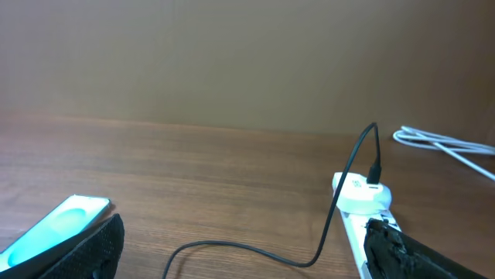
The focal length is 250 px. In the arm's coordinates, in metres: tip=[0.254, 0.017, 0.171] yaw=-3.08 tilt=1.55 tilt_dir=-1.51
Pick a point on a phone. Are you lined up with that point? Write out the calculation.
Phone: pixel (80, 210)
Going straight down, the gripper lands: below the image
Gap right in the image ≈ -0.224 m
Gap up in the image ≈ 0.197 m
Image right, in the arm's axes = (cos(yaw), sin(yaw)) = (cos(-3.08), sin(-3.08)) = (-0.998, -0.062)
Image up, in the arm's axes = (-sin(yaw), cos(yaw)) = (0.062, -0.998)
Move = gap right × image right + gap up × image up = -0.224 × (-0.998, -0.062) + 0.197 × (0.062, -0.998) = (0.236, -0.183) m
New position = tip + move = (0.254, 0.017) + (0.236, -0.183) = (0.490, -0.166) m
Distance to move = √(0.236² + (-0.183)²) = 0.299 m
Lined up (within 0.02 m)? 0.299 ≥ 0.02, so no
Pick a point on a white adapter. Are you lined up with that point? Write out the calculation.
White adapter: pixel (365, 198)
Going straight down, the gripper lands: below the image
Gap right in the image ≈ 0.160 m
Gap up in the image ≈ 0.188 m
Image right, in the arm's axes = (cos(yaw), sin(yaw)) = (cos(-3.08), sin(-3.08)) = (-0.998, -0.062)
Image up, in the arm's axes = (-sin(yaw), cos(yaw)) = (0.062, -0.998)
Move = gap right × image right + gap up × image up = 0.160 × (-0.998, -0.062) + 0.188 × (0.062, -0.998) = (-0.148, -0.198) m
New position = tip + move = (0.254, 0.017) + (-0.148, -0.198) = (0.106, -0.181) m
Distance to move = √((-0.148)² + (-0.198)²) = 0.247 m
Lined up (within 0.02 m)? 0.247 ≥ 0.02, so no
